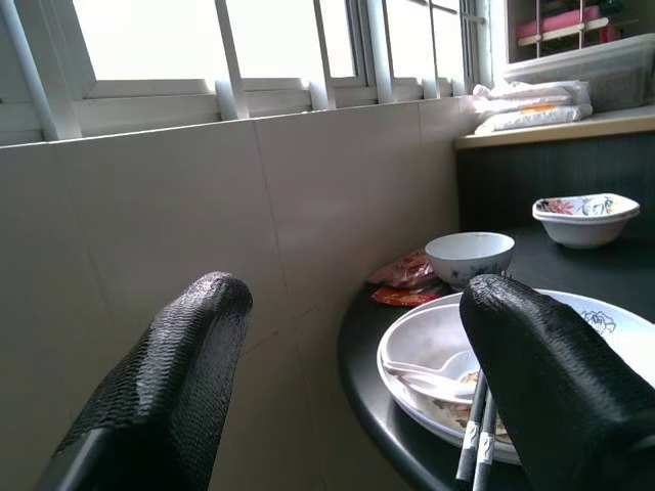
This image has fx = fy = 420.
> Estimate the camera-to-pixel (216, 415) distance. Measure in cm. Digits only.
7.6
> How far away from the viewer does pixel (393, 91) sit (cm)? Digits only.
76.3
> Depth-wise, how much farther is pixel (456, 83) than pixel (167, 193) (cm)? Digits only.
65.7
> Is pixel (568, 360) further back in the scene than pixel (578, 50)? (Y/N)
N
